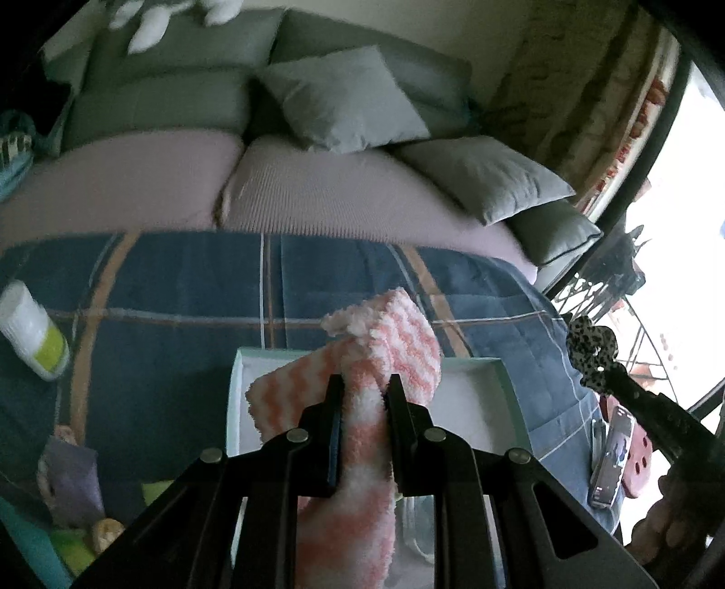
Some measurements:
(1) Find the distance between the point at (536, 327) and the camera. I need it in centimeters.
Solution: 40.0 cm or so.
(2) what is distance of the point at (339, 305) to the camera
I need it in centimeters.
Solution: About 32.0 cm.
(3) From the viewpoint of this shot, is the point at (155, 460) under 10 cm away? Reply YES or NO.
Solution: NO
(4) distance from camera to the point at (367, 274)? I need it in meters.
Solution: The depth is 0.371 m.
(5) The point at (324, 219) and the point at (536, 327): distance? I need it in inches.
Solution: Somewhere around 15.7 in.
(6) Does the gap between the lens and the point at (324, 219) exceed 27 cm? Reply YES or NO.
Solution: YES
